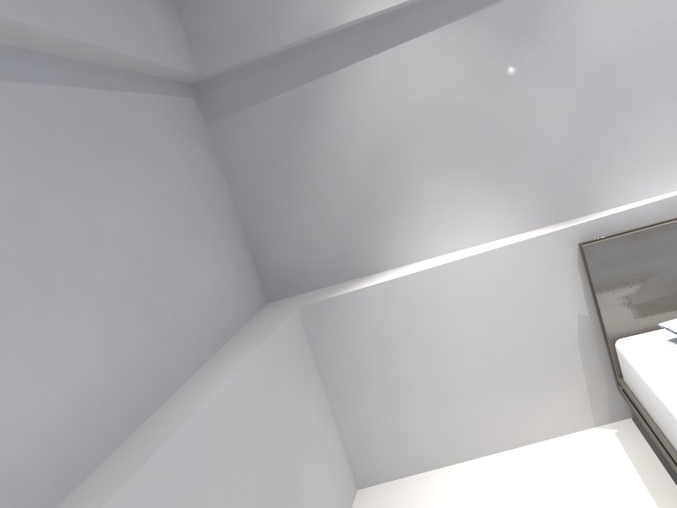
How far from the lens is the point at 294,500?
2.14 metres

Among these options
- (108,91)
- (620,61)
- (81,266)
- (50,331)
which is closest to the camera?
(50,331)

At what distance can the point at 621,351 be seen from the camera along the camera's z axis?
238 centimetres

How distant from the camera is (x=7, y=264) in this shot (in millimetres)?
1406

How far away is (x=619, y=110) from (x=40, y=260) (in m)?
2.29

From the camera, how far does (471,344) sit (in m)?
2.65

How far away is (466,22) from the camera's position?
259 centimetres

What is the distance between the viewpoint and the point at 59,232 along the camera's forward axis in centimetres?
161

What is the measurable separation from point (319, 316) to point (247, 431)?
0.81 m

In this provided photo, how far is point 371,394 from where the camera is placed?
271 cm

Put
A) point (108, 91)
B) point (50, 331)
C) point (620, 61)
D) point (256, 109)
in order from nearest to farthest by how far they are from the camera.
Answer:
point (50, 331) < point (108, 91) < point (620, 61) < point (256, 109)

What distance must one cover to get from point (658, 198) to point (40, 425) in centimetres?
242

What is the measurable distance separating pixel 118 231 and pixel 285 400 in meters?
0.89

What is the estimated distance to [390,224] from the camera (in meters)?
2.81

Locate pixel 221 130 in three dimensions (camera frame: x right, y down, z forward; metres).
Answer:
(-0.55, -0.58, 2.86)

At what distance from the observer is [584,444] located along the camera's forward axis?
2.58 metres

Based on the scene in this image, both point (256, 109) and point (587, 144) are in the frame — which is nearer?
point (587, 144)

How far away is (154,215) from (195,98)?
895mm

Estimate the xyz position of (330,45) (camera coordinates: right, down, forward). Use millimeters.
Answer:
(-35, -931, 2705)

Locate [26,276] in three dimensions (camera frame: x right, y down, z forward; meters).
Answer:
(-0.75, 0.05, 1.46)

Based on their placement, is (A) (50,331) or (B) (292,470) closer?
(A) (50,331)

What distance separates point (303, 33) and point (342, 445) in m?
1.83
